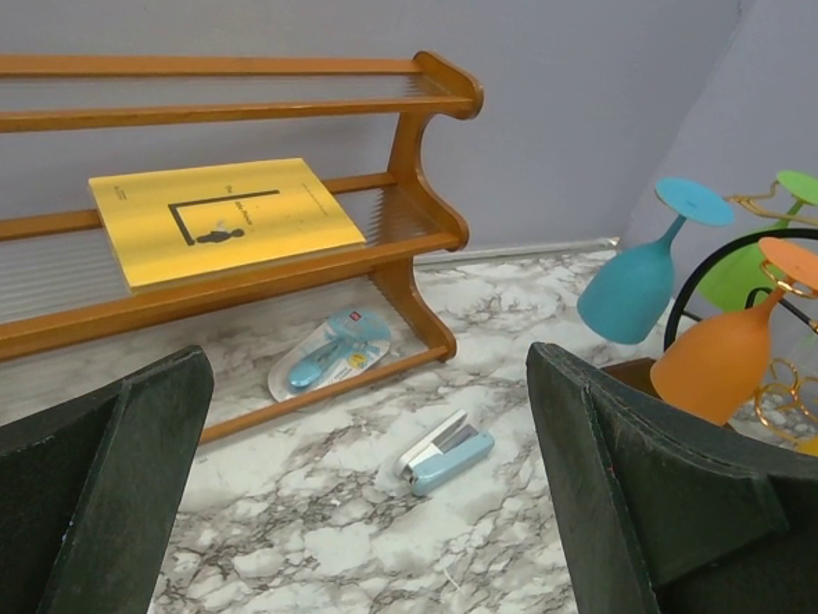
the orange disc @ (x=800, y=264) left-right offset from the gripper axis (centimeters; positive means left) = -34.2
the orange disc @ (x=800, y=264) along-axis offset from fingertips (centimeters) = 21.4
